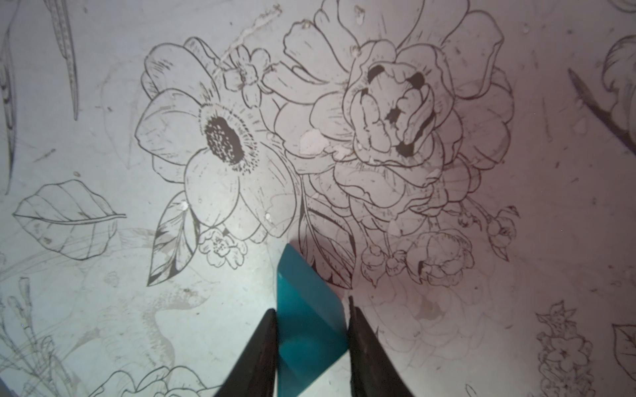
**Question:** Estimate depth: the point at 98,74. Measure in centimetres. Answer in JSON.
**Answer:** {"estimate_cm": 10.6}

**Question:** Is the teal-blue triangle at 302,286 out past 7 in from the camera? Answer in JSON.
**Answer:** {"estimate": false}

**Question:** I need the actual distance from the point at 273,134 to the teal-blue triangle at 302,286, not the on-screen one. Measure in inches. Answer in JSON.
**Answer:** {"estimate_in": 2.6}

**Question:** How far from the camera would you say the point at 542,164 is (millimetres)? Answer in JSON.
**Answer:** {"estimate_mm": 103}

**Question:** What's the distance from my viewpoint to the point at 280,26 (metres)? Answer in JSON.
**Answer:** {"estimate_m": 0.100}

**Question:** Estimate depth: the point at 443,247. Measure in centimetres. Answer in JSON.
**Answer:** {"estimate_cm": 10.9}

